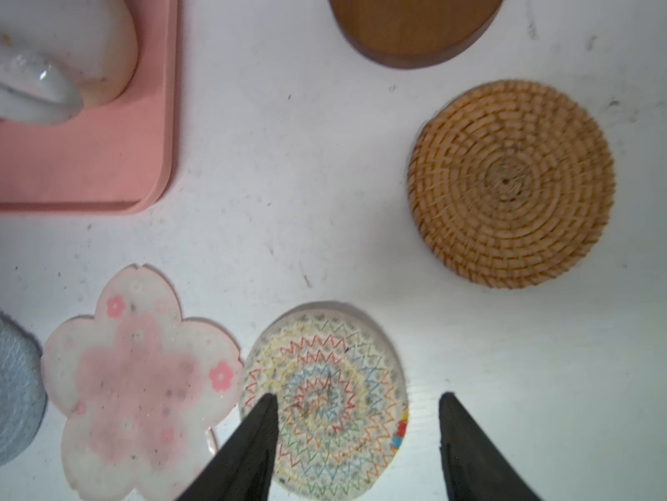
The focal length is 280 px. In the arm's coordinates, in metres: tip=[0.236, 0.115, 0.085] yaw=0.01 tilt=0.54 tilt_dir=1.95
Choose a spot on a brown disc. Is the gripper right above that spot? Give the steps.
Brown disc: pixel (406, 34)
Spot straight below the gripper: (382, 341)
Offset right in the picture ≈ 0.016 m
Offset up in the picture ≈ 0.167 m
Picture right, in the arm's axes = (cos(yaw), sin(yaw)) = (cos(0.01), sin(0.01)) = (1.000, 0.010)
Picture up, in the arm's axes = (-sin(yaw), cos(yaw)) = (-0.010, 1.000)
Move = offset right · picture right + offset up · picture up = 0.016 · (1.000, 0.010) + 0.167 · (-0.010, 1.000) = (0.014, 0.167) m
Goal = tip + move = (0.236, 0.115) + (0.014, 0.167) = (0.250, 0.282) m
Distance to move = √(0.014² + 0.167²) = 0.168 m
Lined up (within 0.02 m)? 0.168 ≥ 0.02, so no
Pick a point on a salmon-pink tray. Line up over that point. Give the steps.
Salmon-pink tray: pixel (94, 164)
Spot straight below the gripper: (382, 341)
Offset right in the picture ≈ -0.204 m
Offset up in the picture ≈ 0.110 m
Picture right, in the arm's axes = (cos(yaw), sin(yaw)) = (cos(0.01), sin(0.01)) = (1.000, 0.010)
Picture up, in the arm's axes = (-sin(yaw), cos(yaw)) = (-0.010, 1.000)
Move = offset right · picture right + offset up · picture up = -0.204 · (1.000, 0.010) + 0.110 · (-0.010, 1.000) = (-0.205, 0.108) m
Goal = tip + move = (0.236, 0.115) + (-0.205, 0.108) = (0.031, 0.223) m
Distance to move = √((-0.205)² + 0.108²) = 0.232 m
Lined up already (within 0.02 m)? 0.232 ≥ 0.02, so no
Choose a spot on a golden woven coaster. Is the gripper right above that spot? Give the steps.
Golden woven coaster: pixel (511, 183)
Spot straight below the gripper: (382, 341)
Offset right in the picture ≈ 0.073 m
Offset up in the picture ≈ 0.085 m
Picture right, in the arm's axes = (cos(yaw), sin(yaw)) = (cos(0.01), sin(0.01)) = (1.000, 0.010)
Picture up, in the arm's axes = (-sin(yaw), cos(yaw)) = (-0.010, 1.000)
Move = offset right · picture right + offset up · picture up = 0.073 · (1.000, 0.010) + 0.085 · (-0.010, 1.000) = (0.072, 0.086) m
Goal = tip + move = (0.236, 0.115) + (0.072, 0.086) = (0.308, 0.201) m
Distance to move = √(0.072² + 0.086²) = 0.112 m
Lined up (within 0.02 m)? 0.112 ≥ 0.02, so no
